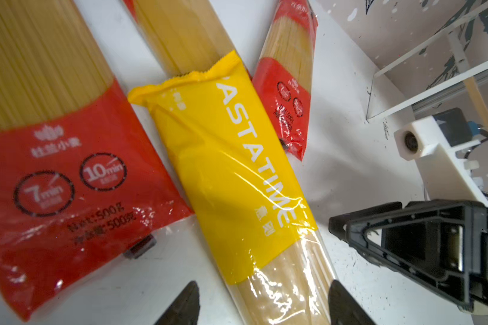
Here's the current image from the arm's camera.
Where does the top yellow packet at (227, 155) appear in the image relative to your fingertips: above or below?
The top yellow packet at (227, 155) appears above the fingertips in the image.
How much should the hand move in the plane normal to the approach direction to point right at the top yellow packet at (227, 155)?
Go 1.0 in left and 1.3 in up.
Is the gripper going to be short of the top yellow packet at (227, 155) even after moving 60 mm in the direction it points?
Yep.
